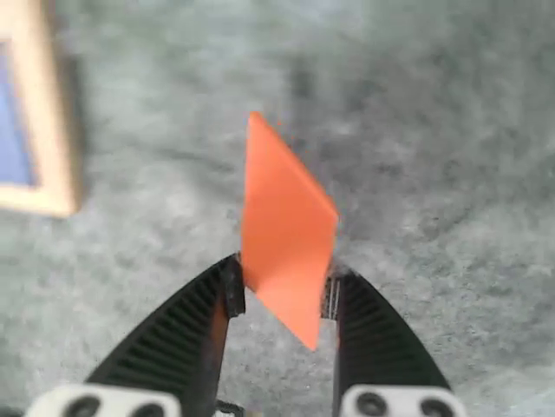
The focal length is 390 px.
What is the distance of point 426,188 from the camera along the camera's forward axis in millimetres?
139

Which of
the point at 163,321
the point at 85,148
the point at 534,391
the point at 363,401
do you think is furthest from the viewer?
the point at 534,391

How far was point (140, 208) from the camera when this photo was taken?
0.480 feet

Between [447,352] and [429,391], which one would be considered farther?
[447,352]

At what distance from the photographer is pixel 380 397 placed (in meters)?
0.074

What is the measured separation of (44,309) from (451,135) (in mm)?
187

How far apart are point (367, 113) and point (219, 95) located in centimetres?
4.6

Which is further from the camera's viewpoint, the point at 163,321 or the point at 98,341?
the point at 98,341

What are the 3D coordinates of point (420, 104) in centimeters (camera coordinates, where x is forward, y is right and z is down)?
(12.1, 4.1, -3.2)

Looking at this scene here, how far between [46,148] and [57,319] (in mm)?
99

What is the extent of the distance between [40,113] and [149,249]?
6.4cm

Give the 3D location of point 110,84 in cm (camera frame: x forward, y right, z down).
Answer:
(12.0, -5.3, -3.8)

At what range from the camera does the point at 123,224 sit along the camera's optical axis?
15.1cm

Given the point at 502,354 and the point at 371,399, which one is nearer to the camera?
the point at 371,399

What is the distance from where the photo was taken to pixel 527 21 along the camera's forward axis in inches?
4.19

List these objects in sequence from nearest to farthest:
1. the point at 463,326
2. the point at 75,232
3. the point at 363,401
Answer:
the point at 363,401 → the point at 75,232 → the point at 463,326

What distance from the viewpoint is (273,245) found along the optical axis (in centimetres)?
11.3

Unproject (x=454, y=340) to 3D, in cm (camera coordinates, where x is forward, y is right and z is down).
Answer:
(18.6, 8.0, 6.2)

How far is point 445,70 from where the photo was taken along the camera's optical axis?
4.52 inches

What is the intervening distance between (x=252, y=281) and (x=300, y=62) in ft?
0.222

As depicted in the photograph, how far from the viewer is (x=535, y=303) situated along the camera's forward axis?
17.0cm

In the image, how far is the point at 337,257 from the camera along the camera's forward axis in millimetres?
158
